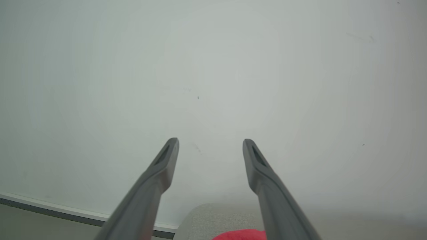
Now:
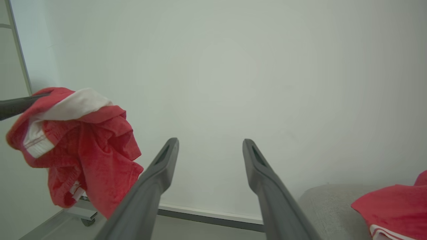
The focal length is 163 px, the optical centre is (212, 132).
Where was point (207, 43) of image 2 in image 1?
[125, 32]
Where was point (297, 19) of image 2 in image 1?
[228, 35]
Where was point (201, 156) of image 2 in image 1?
[109, 163]
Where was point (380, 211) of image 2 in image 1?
out of view
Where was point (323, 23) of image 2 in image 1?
[253, 47]
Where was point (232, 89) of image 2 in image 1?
[151, 94]
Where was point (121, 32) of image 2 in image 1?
out of view
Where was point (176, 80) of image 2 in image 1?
[84, 67]
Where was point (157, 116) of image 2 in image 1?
[57, 107]
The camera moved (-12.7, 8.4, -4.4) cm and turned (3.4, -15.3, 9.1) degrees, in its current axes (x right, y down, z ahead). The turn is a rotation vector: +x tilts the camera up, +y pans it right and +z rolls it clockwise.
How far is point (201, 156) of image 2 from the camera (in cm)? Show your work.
Match in image 1: (109, 163)
Lens distortion: small
Without the rotation = (109, 163) rotated by (-3.4, 15.3, -9.1) degrees = (167, 180)
Shift in x = 167 - 201 = -34 px
Pixels from centre = 167 - 212 = -45 px
Depth = (focal length · move right - pixels from centre · move ahead) / shift = (163 · (-12.7) - (-45) · (-4.4)) / (-34) = (-2070.1 - 198) / (-34) = -2268.1 / (-34) = 66.7 cm
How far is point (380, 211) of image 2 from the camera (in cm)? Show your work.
Match in image 1: out of view, so can't triangulate
Estimated depth ≈ 23.9 cm
